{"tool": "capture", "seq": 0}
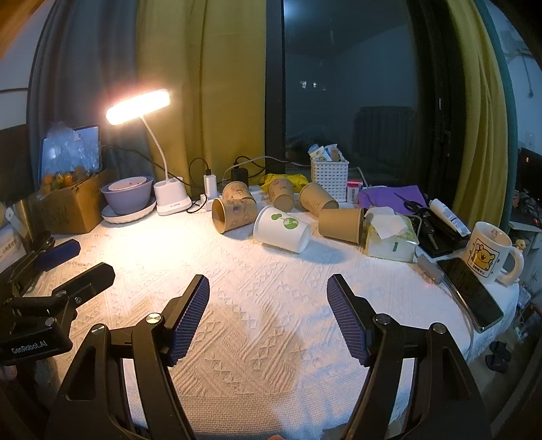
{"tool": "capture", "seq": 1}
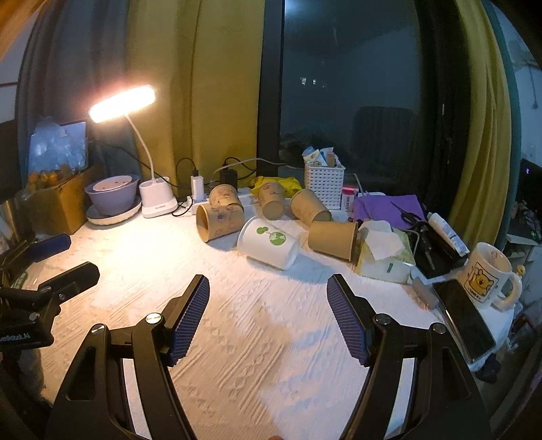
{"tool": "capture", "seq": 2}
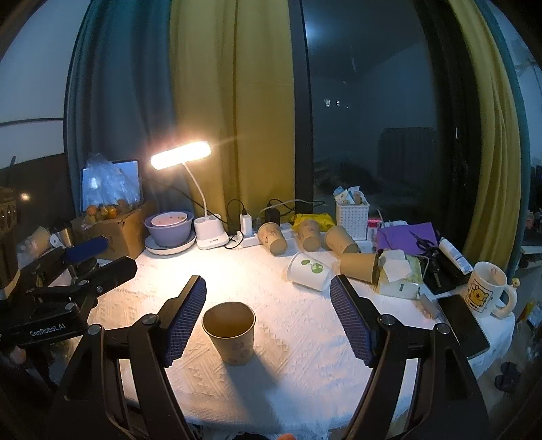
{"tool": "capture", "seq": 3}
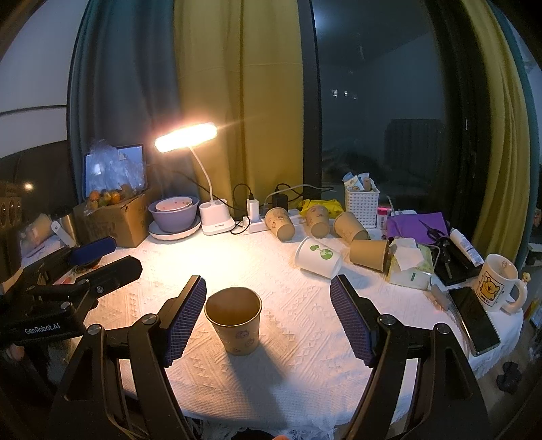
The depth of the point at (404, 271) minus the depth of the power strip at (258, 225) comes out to -29 centimetres.
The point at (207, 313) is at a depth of 23 centimetres.
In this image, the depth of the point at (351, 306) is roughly 9 centimetres.
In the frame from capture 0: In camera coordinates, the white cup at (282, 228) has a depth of 34 centimetres.
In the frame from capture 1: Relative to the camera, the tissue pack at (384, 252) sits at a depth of 28 centimetres.
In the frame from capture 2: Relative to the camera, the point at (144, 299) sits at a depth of 38 centimetres.
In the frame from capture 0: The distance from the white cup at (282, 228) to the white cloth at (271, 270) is 7 centimetres.
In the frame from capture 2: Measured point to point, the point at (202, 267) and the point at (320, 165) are 51 centimetres apart.
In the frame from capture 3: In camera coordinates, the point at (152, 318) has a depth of 7 centimetres.
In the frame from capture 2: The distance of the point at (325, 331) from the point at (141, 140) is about 78 centimetres.
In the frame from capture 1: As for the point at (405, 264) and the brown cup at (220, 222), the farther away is the brown cup at (220, 222).
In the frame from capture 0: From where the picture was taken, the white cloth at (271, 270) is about 32 centimetres away.
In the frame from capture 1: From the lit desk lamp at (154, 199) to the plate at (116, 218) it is 12 centimetres.
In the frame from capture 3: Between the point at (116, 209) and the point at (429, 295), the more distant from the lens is the point at (116, 209).
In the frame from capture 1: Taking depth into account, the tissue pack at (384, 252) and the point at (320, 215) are 17 centimetres apart.
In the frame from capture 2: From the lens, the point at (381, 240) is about 53 centimetres away.
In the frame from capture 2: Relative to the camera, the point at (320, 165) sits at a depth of 70 centimetres.
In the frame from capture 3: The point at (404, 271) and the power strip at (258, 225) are 41 centimetres apart.
